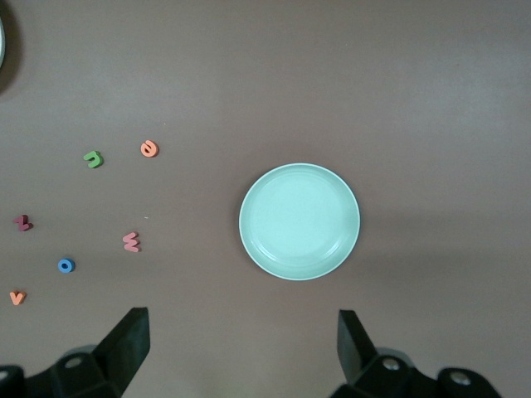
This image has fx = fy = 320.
[request] Determine the physical width of the round mint-green plate.
a: 0.313m
b: 0.197m
[reply] b: 0.197m
[request] At what distance from the camera does the round mint-green plate appear?
a: 0.545m
b: 0.278m
[reply] a: 0.545m
